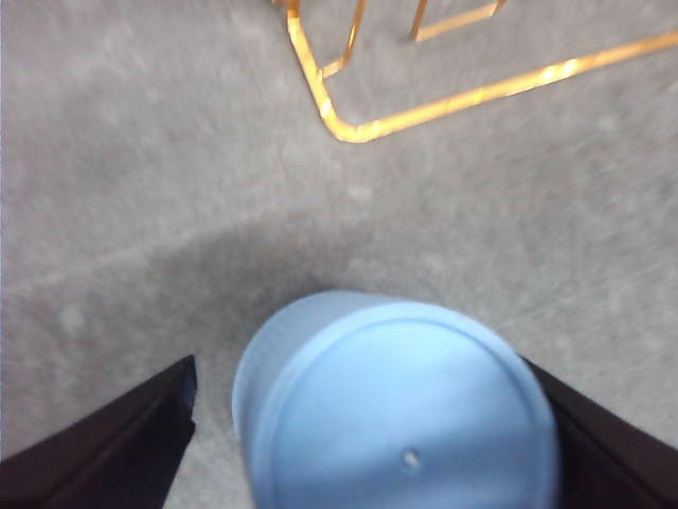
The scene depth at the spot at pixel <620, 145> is 236 millimetres.
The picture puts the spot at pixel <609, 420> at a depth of 92 millimetres.
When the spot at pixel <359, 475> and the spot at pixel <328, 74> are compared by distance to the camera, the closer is the spot at pixel <359, 475>.
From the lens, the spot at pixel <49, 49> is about 206 millimetres away.
